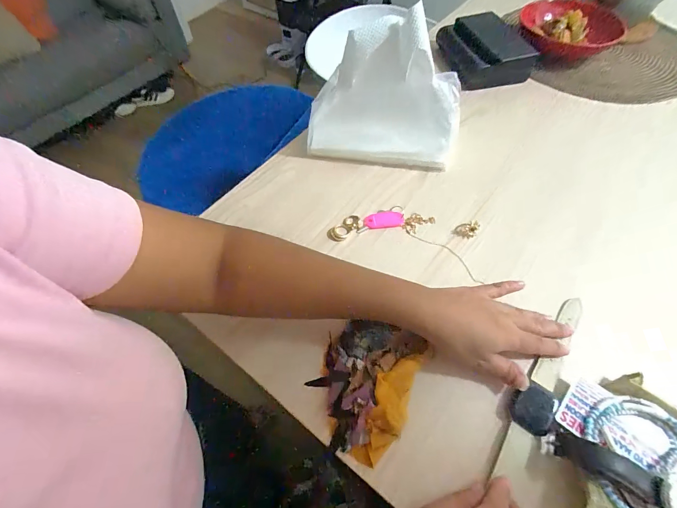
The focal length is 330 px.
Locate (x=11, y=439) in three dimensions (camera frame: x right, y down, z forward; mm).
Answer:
(-134, 76, 136)

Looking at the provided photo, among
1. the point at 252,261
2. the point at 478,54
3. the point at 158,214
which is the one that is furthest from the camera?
the point at 478,54

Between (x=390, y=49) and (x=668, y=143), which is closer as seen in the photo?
(x=390, y=49)

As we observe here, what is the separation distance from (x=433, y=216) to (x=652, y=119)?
43.2 centimetres

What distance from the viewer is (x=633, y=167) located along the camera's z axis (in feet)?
1.683

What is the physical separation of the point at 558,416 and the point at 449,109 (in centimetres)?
36.4

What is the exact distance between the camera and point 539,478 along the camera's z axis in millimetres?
286

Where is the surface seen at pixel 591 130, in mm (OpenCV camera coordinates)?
(405, -198, 531)

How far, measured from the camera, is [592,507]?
10.05 inches

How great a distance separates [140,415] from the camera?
0.639 ft

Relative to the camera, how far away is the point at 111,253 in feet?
0.693

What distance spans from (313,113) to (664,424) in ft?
1.621

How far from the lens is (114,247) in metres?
0.212

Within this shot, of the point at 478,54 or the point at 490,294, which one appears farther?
the point at 478,54

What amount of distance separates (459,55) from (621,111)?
28.4cm

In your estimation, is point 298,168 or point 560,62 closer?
point 298,168

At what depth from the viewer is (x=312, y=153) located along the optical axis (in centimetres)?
49.6

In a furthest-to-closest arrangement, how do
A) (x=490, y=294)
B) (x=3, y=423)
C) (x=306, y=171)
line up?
(x=306, y=171)
(x=490, y=294)
(x=3, y=423)

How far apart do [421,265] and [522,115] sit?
13.45 inches

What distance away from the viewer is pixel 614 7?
610mm

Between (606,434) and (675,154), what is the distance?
487 millimetres

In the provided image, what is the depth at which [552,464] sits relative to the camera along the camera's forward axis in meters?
0.290

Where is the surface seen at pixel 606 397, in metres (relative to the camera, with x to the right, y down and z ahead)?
(0.245, 0.131, 0.303)
